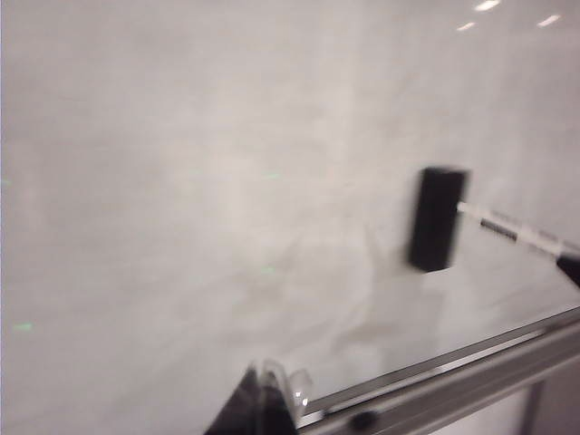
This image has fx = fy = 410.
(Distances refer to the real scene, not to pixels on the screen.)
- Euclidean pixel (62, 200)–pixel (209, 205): 11 centimetres
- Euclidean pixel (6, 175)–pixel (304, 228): 24 centimetres
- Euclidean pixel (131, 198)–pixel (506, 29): 42 centimetres
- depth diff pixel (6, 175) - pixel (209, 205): -8 centimetres
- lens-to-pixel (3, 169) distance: 27 centimetres
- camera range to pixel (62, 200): 29 centimetres
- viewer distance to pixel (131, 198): 32 centimetres
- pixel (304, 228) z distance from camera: 41 centimetres
